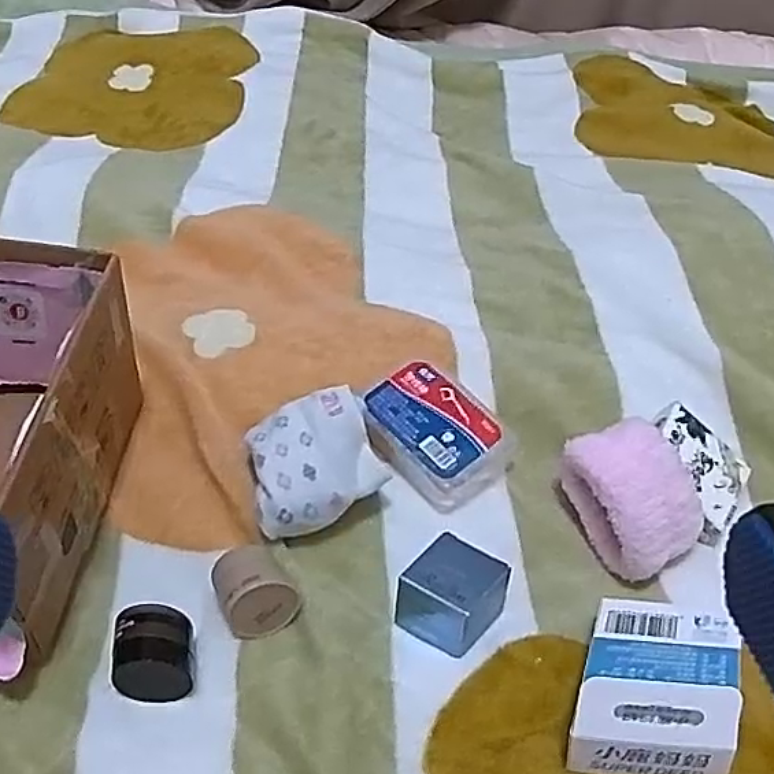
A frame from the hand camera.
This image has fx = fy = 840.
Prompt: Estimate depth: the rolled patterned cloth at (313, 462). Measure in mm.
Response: 380 millimetres

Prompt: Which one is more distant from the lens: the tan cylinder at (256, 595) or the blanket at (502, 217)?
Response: the blanket

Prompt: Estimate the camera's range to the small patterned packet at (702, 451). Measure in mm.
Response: 405 millimetres

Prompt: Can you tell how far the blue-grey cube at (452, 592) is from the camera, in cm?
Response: 33.7 centimetres

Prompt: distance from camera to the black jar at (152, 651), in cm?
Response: 30.9 centimetres

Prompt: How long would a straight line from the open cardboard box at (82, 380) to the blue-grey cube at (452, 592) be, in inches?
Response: 7.2 inches

